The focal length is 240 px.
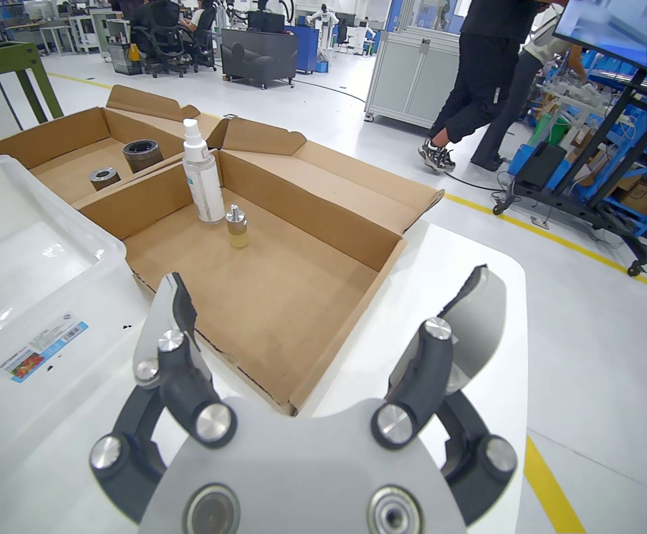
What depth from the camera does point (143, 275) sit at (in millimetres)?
296

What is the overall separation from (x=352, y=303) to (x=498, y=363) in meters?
0.177

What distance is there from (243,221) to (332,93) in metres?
4.045

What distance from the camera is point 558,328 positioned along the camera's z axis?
3.383ft

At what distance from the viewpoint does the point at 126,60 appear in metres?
3.186

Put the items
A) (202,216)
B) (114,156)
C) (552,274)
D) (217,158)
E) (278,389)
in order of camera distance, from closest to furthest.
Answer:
(278,389) < (202,216) < (217,158) < (114,156) < (552,274)

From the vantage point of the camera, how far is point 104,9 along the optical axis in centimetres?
317.6

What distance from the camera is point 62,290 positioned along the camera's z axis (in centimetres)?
16.8

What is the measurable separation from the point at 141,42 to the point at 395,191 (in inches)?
186.85

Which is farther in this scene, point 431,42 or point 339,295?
point 431,42

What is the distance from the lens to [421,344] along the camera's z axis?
80mm

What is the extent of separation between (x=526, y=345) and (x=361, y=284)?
21.3cm

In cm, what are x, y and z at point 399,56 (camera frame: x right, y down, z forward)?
(82.9, -195.9, 225.2)

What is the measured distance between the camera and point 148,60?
3.295 meters

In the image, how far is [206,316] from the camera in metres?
0.269

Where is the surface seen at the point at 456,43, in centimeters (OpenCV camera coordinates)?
(124.7, -187.2, 195.8)

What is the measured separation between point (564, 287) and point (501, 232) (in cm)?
46.3

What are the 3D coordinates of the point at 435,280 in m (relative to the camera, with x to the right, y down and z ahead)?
(0.171, 0.034, 0.338)

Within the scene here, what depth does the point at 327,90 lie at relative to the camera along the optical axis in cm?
366.6

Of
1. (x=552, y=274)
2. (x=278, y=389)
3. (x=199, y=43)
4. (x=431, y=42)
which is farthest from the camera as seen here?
(x=199, y=43)

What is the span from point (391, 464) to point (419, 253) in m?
0.357

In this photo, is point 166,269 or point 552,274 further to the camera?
point 552,274

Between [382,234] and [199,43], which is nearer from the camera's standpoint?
[382,234]
